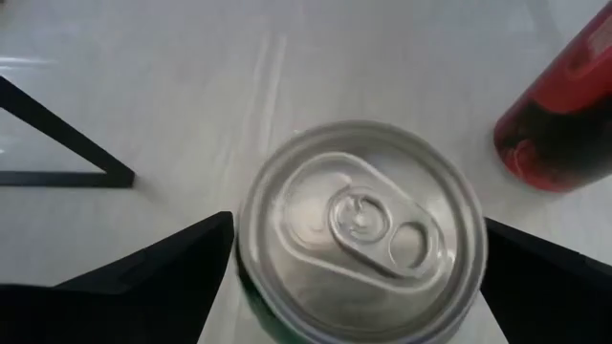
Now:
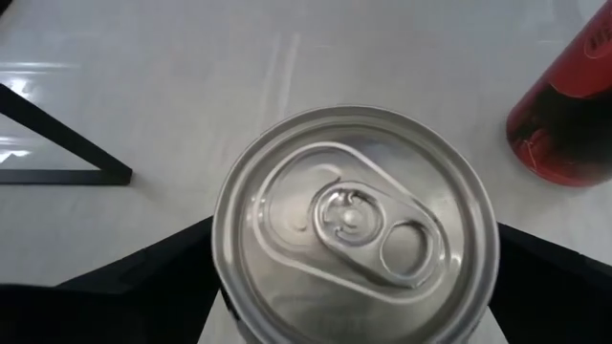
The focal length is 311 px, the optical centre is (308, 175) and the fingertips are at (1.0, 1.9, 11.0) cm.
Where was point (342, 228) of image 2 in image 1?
[355, 228]
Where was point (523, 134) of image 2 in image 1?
[510, 143]
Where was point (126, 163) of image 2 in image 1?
[129, 166]
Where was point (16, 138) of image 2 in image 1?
[13, 137]
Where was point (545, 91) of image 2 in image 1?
[530, 105]
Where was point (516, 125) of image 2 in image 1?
[503, 135]
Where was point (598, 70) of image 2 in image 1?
[576, 90]
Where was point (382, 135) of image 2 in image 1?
[385, 146]
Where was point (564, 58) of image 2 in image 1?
[546, 77]
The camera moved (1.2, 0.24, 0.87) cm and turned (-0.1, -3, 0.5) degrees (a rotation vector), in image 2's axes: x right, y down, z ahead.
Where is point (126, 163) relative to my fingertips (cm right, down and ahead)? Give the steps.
In image 1: (129, 166)
Lens distortion: small
Without the rotation = (129, 166) rotated by (0.1, 3, -0.5) degrees = (150, 167)
Shift in x = 150 - 126 = 24 px
Pixels from centre = 150 - 308 = -158 px
Depth = (focal length × move right - pixels from centre × move ahead) / shift = (311 × 1.2 - (-158) × 0.87) / 24 = (373.2 - (-137.46)) / 24 = 510.66 / 24 = 21.3 cm
Right of the camera = (x - centre x) × depth / focal length = (126 - 308) × 21.3 / 311 = -12.5 cm
Down from the camera = (y - centre y) × depth / focal length = (163 - 175) × 21.3 / 311 = -0.8 cm
From the fingertips = (right, down, depth) - fingertips = (-12.5, -0.8, 21.3) - (1.0, 1.9, 11.0) = (-13.5, -2.7, 10.3) cm
Would closing now pinch that exact spot? no
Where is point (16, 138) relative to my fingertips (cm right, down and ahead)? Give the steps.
In image 1: (13, 137)
Lens distortion: small
Without the rotation = (13, 137) rotated by (0.1, 3, -0.5) degrees = (42, 141)
Shift in x = 42 - 16 = 26 px
Pixels from centre = 42 - 308 = -266 px
Depth = (focal length × move right - pixels from centre × move ahead) / shift = (311 × 1.2 - (-266) × 0.87) / 26 = (373.2 - (-231.42)) / 26 = 604.62 / 26 = 23.3 cm
Right of the camera ≈ -22.2 cm
Down from the camera ≈ -2.8 cm
From the fingertips = (right, down, depth) - fingertips = (-22.2, -2.8, 23.3) - (1.0, 1.9, 11.0) = (-23.2, -4.7, 12.3) cm
Would closing now pinch that exact spot? no
